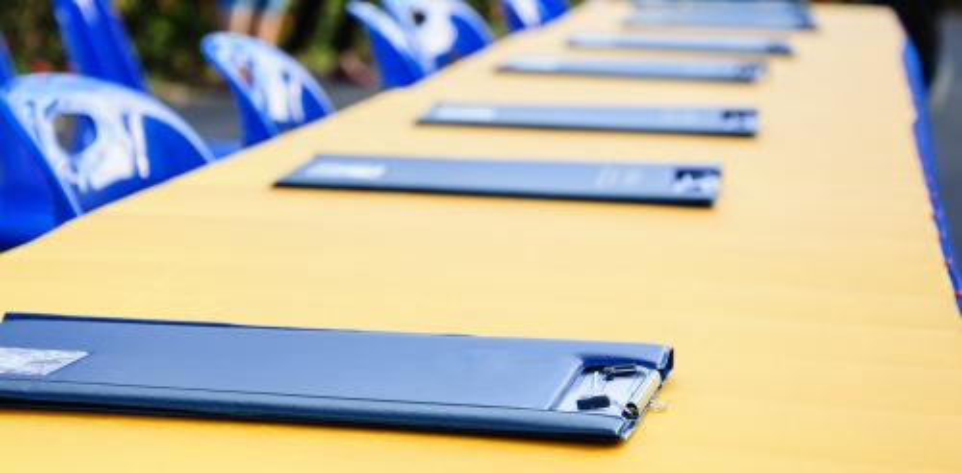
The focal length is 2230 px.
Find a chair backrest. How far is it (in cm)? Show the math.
Pixel: (264, 85)
Opposite edges: (204, 37), (306, 122)
Size in pixels = sqrt((306 - 204)**2 + (122 - 37)**2) = 133 px
True size ~ 12.8 cm
Distance from the camera = focal length * true size / size in pixels = 2230 * 12.8 / 133 = 214.6 cm
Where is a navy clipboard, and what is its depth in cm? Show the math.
Pixel: (516, 179)
Opposite edges: (281, 179), (716, 183)
Size in pixels = sqrt((716 - 281)**2 + (183 - 179)**2) = 435 px
True size ~ 31.1 cm
Distance from the camera = focal length * true size / size in pixels = 2230 * 31.1 / 435 = 159.4 cm
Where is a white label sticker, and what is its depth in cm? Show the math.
Pixel: (349, 170)
Opposite edges: (308, 170), (385, 172)
Size in pixels = sqrt((385 - 308)**2 + (172 - 170)**2) = 77 px
True size ~ 5.6 cm
Distance from the camera = focal length * true size / size in pixels = 2230 * 5.6 / 77 = 162.2 cm
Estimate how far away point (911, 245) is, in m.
1.428
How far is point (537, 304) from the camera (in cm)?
129.2
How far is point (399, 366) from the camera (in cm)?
116.4
